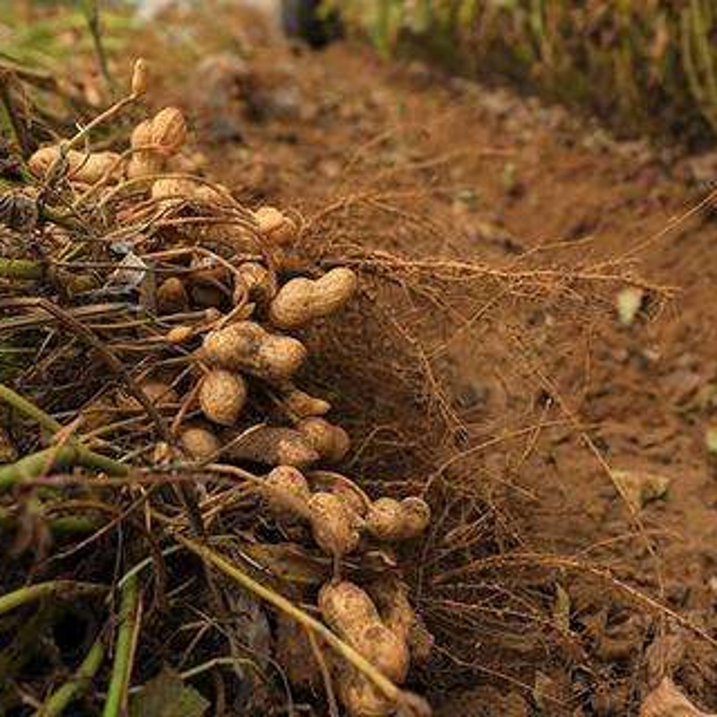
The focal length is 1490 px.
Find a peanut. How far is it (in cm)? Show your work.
Location: (252, 352)
Opposite edges: (205, 343), (301, 359)
Size in the image = sqrt((301 - 205)^2 + (359 - 343)^2) = 97 px
Physical size ≈ 3.2 cm
Depth = focal length * physical size / size in the image = 1490 * 3.2 / 97 = 49.2 cm
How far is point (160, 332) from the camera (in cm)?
50.5
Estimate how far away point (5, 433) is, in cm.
47.0
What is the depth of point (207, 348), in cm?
48.6
